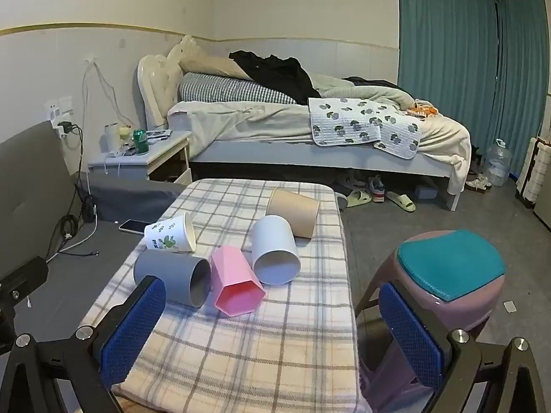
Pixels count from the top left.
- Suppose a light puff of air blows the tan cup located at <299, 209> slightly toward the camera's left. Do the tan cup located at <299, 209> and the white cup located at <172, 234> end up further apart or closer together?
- closer together
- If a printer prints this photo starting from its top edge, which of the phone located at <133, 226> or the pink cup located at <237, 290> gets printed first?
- the phone
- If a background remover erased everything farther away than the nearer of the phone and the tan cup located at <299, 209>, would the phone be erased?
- yes
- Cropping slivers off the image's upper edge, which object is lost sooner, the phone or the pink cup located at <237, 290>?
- the phone
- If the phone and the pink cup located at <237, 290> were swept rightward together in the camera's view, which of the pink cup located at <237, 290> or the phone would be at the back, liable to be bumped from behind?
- the phone
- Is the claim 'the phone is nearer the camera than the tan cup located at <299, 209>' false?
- yes
